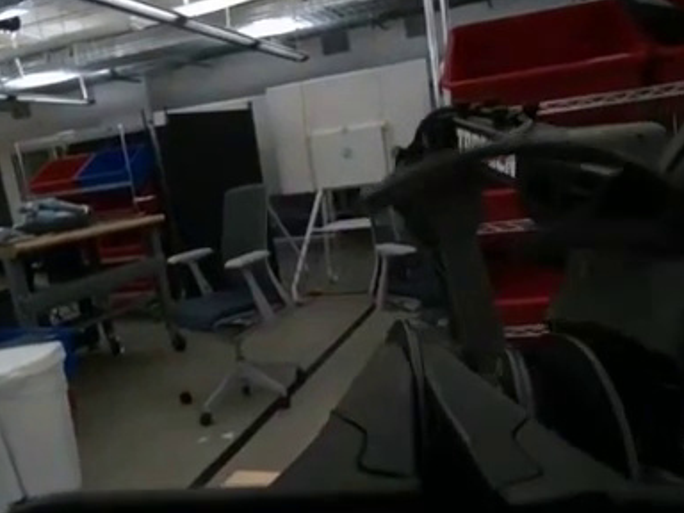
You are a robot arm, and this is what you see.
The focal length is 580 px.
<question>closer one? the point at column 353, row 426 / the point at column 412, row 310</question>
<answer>point at column 353, row 426</answer>
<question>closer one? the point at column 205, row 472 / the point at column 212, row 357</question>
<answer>point at column 205, row 472</answer>
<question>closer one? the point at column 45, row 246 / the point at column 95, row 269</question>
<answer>point at column 45, row 246</answer>
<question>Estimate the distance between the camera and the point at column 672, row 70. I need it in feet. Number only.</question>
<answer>4.7</answer>
